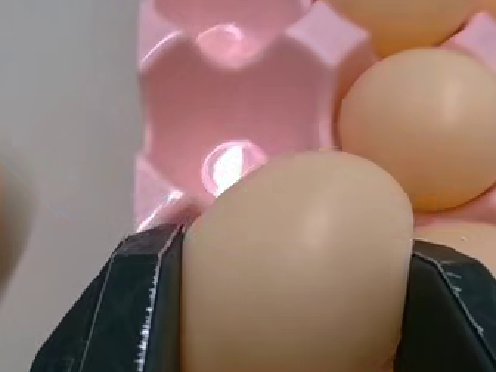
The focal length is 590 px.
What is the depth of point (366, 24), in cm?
15.3
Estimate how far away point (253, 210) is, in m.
0.087
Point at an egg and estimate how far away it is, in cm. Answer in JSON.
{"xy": [295, 260], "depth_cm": 8.2}
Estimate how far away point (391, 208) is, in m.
0.089
